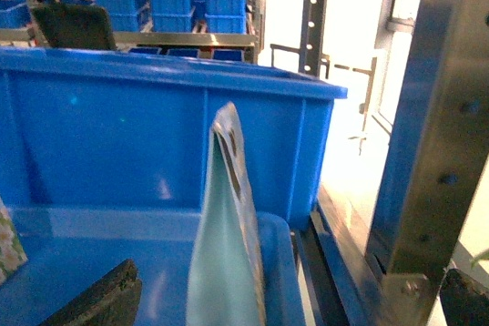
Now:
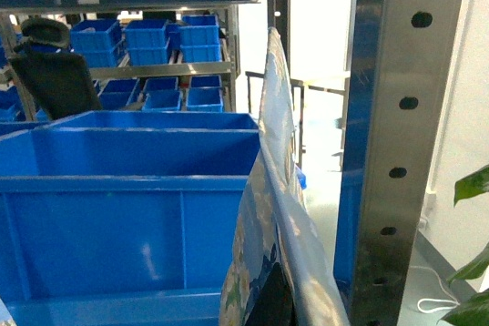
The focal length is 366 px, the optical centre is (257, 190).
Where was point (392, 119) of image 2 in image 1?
out of view
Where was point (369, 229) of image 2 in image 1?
[442, 104]
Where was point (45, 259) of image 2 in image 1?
[47, 159]
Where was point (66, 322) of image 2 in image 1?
[67, 232]
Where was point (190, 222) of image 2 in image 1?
hidden
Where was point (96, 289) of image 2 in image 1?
[101, 200]
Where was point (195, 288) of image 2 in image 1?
hidden
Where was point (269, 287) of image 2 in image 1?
on the gripper
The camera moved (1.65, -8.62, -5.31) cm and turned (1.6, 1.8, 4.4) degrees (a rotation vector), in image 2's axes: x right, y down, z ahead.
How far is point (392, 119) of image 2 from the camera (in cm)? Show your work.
In image 1: out of view, so can't triangulate
Depth: about 24.4 cm
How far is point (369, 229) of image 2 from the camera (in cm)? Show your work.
In image 1: (442, 104)
Lens distortion: small
With the camera's turn undone = (442, 104) rotated by (-1.6, -1.8, -4.4) degrees = (420, 103)
Shift in y = 103 - 229 = -126 px
Pixels from centre = 103 - 190 = -87 px
Depth = (focal length * move down - pixels from centre * move ahead) / shift = (366 * (-8.62) - (-87) * (-5.31)) / (-126) = (-3154.92 - 461.97) / (-126) = -3616.89 / (-126) = 28.7 cm
